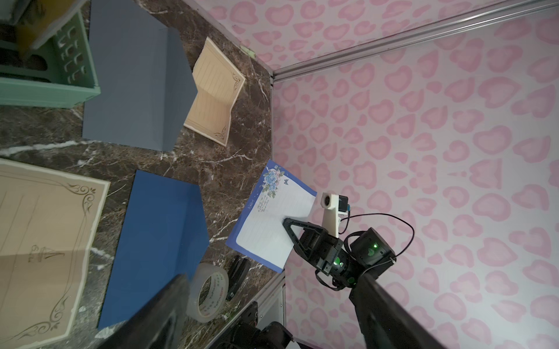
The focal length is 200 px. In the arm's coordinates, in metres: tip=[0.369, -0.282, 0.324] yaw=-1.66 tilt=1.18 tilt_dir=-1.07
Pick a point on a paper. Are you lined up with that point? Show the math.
Paper: at (272, 230)
Where the gripper would land if it went straight down: (43, 228)
Error right in the image ≈ 0.242 m
Error up in the image ≈ -0.029 m
Image right, in the arm's axes = (cos(yaw), sin(yaw)) = (cos(-1.66), sin(-1.66)) = (-0.089, -0.996)
Image up, in the arm's axes = (-sin(yaw), cos(yaw)) = (0.996, -0.089)
Move = error right · image right + error up · image up = 0.242 · (-0.089, -0.996) + (-0.029) · (0.996, -0.089) = (-0.050, -0.238) m
Target = tip + move = (0.369, -0.282) + (-0.050, -0.238) = (0.319, -0.520) m
Length of the move = √((-0.050)² + (-0.238)²) = 0.243 m
Lined up (within 0.02 m)? 0.243 ≥ 0.02, so no
